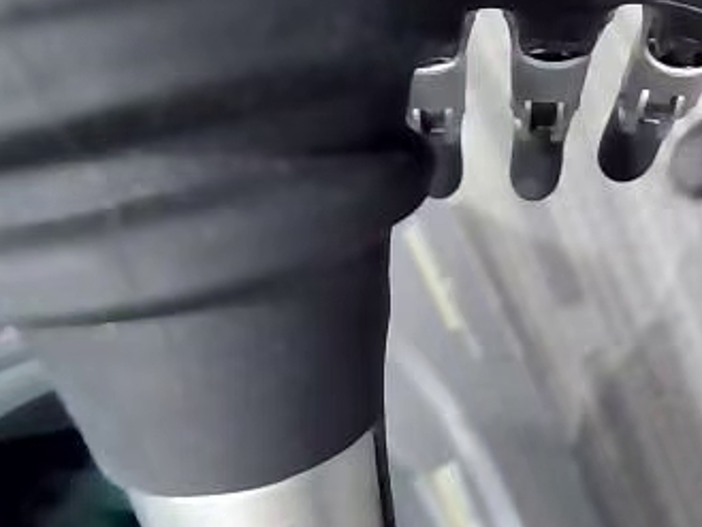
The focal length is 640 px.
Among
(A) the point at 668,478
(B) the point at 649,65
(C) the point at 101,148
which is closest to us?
(C) the point at 101,148

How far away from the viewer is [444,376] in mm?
425

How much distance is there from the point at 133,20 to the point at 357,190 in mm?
20

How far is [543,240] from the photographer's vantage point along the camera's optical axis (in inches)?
24.89

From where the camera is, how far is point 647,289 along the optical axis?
57.4cm

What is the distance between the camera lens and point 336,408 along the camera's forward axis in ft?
0.200

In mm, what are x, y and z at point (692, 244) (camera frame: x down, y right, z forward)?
(-19, 306, 552)

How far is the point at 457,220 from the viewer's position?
0.589 metres

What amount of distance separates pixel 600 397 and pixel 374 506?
0.596 m

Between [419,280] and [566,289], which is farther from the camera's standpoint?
[566,289]

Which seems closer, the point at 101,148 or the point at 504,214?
the point at 101,148

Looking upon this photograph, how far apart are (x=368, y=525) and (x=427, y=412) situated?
0.337m

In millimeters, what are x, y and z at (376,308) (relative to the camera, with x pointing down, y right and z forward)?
(4, 3, 63)

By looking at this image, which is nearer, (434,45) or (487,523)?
(434,45)

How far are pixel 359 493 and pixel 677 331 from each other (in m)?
0.580

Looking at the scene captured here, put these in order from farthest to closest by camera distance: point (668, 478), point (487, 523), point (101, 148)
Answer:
point (668, 478) > point (487, 523) > point (101, 148)

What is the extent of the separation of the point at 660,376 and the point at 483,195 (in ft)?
0.829

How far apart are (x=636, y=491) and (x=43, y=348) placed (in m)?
0.643

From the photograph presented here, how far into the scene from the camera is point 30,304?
0.185 ft

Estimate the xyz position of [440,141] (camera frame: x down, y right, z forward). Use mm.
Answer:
(-28, 21, 151)

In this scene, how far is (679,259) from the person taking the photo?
559mm

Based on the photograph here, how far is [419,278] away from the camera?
472 millimetres

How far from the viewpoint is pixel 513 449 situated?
45.1 cm
